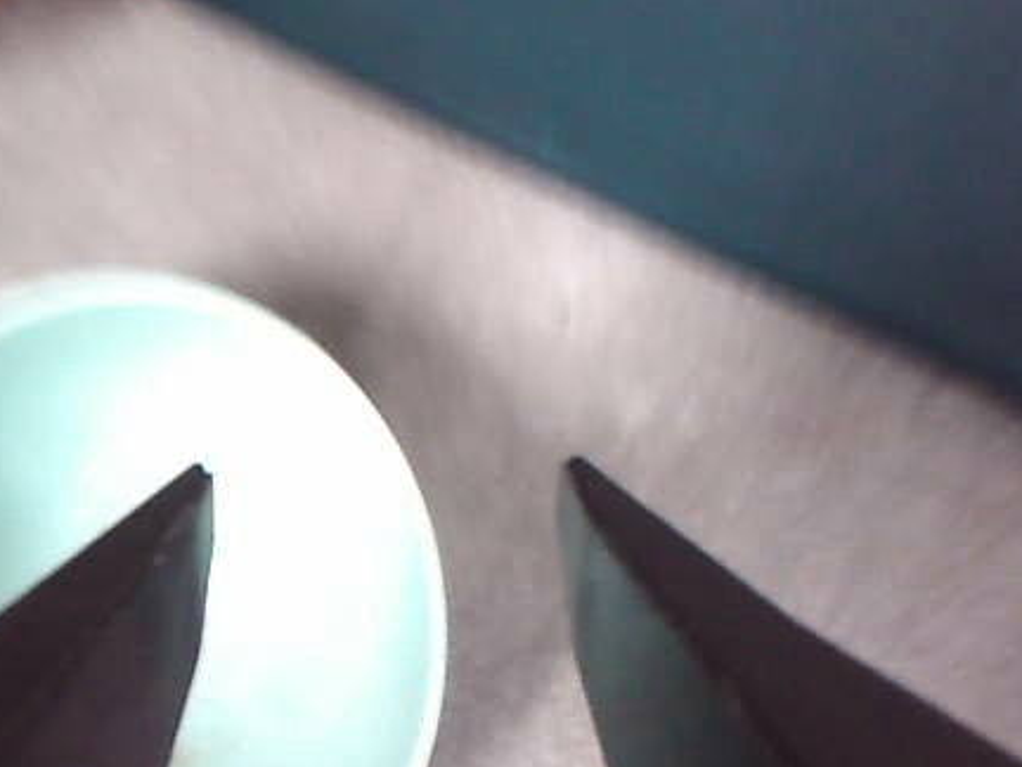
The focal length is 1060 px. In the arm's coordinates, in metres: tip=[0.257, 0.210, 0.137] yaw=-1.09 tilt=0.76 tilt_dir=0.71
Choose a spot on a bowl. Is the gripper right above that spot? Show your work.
Bowl: at (27, 420)
Spot straight below the gripper: (491, 567)
Gap right in the picture ≈ -0.094 m
Gap up in the picture ≈ 0.028 m
Picture right, in the arm's axes = (cos(yaw), sin(yaw)) = (cos(-1.09), sin(-1.09)) = (0.462, -0.887)
Picture up, in the arm's axes = (-sin(yaw), cos(yaw)) = (0.887, 0.462)
Move = gap right * picture right + gap up * picture up = -0.094 * (0.462, -0.887) + 0.028 * (0.887, 0.462) = (-0.019, 0.096) m
Goal = tip + move = (0.257, 0.210) + (-0.019, 0.096) = (0.238, 0.306) m
Length of the move = sqrt((-0.019)^2 + 0.096^2) = 0.098 m
Lined up (within 0.02 m)? 0.098 >= 0.02, so no
